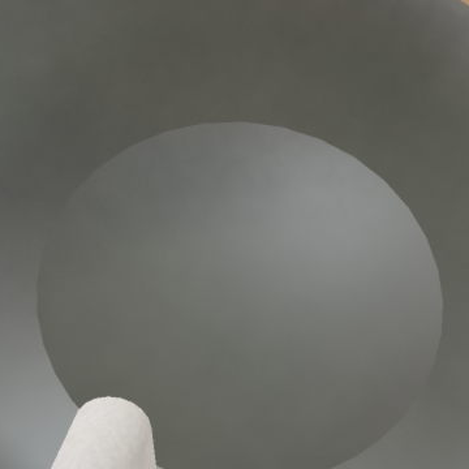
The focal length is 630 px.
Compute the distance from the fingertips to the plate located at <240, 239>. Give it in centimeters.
~10.9cm
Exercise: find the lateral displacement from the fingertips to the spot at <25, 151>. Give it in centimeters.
Left 8.6cm
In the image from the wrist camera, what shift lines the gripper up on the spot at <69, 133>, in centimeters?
Left 7.3cm, then up 2.0cm
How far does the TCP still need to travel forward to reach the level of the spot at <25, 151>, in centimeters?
~10.2cm
